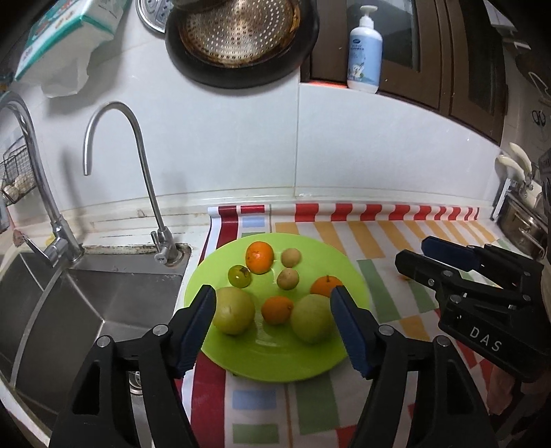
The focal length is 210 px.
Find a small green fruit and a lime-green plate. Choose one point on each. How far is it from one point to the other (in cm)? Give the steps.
Small green fruit: at (239, 275), depth ≈ 25.2 cm
Lime-green plate: at (275, 365), depth ≈ 17.4 cm
Offset across the image ≈ 8.6 cm
Depth offset = 25.2 - 17.4 = 7.8 cm
Distance = √(offset across the image² + depth offset²) = √(8.6² + 7.8²) = 11.6 cm
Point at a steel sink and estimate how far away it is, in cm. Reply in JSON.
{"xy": [103, 303], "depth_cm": 24.9}
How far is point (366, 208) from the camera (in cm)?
37.7
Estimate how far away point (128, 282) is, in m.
0.290
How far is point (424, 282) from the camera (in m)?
0.112
